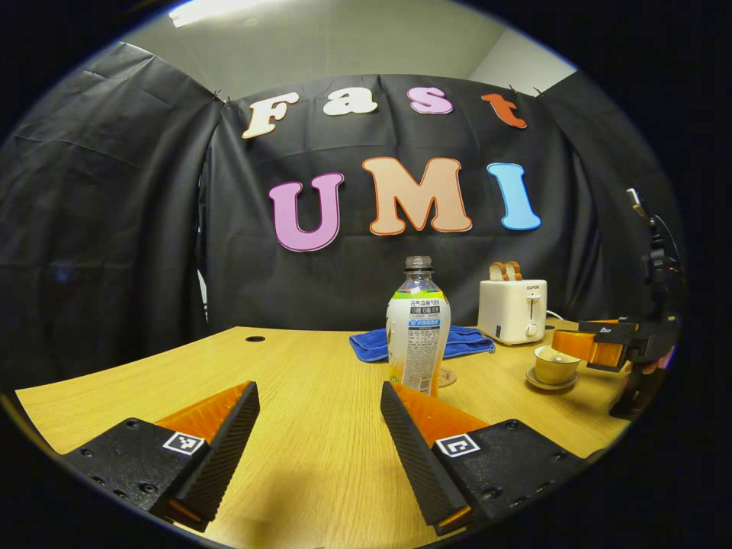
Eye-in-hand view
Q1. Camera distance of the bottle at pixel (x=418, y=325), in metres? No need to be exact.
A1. It's about 0.21 m away.

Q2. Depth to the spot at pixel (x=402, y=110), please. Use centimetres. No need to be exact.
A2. 78 cm.

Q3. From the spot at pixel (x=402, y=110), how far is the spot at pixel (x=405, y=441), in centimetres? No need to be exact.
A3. Close to 110 cm.

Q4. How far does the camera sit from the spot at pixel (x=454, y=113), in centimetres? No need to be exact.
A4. Its depth is about 76 cm.

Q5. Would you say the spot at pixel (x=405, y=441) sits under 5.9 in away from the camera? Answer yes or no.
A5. yes

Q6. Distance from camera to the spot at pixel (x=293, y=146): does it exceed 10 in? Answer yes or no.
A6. yes

